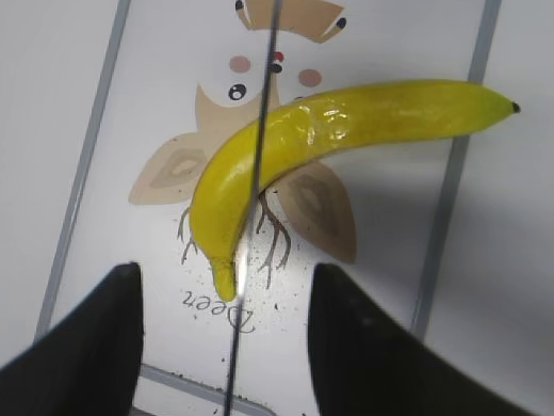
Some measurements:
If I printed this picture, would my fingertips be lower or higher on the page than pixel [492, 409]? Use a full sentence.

In the picture, the fingertips appear higher than pixel [492, 409].

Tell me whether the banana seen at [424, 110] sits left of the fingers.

No

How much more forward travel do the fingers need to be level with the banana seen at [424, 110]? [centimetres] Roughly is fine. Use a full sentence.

The approach-axis offset between the TCP and the banana seen at [424, 110] is 16 cm.

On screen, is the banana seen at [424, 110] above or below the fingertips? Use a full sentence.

In the frame, the banana seen at [424, 110] is above the fingertips.

